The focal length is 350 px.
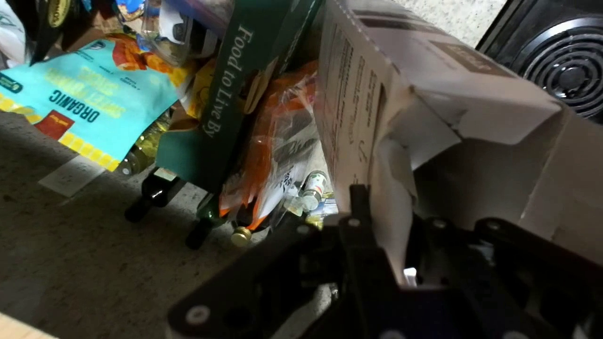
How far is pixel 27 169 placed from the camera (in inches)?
27.93

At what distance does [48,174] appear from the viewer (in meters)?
0.717

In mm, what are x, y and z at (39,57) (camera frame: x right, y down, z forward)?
(-431, -183, 565)

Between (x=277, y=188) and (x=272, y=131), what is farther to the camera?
(x=277, y=188)

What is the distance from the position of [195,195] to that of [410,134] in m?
0.715

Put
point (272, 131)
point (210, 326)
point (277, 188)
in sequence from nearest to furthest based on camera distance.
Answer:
point (210, 326), point (272, 131), point (277, 188)

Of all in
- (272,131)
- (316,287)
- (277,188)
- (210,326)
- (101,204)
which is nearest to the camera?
(210,326)

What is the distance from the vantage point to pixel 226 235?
2.432ft

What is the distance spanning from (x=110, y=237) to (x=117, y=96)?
27.5cm

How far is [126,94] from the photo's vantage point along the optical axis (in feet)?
1.928

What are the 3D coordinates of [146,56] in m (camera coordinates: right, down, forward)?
(-0.289, -0.208, 0.634)

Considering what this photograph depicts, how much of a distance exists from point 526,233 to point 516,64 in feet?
1.918

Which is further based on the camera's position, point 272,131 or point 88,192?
point 88,192

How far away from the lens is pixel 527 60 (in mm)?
581

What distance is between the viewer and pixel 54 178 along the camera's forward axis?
71.6cm

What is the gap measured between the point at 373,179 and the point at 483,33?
1.983 ft

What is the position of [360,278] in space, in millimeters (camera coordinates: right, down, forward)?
(15, 28, 91)

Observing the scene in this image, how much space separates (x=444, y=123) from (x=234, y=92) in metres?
0.360

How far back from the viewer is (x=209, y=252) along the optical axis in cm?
70.8

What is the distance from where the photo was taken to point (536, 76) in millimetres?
588

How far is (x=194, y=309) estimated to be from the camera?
8.6 cm

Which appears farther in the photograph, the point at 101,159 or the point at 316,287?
the point at 101,159

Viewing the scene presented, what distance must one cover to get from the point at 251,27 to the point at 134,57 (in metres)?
0.325
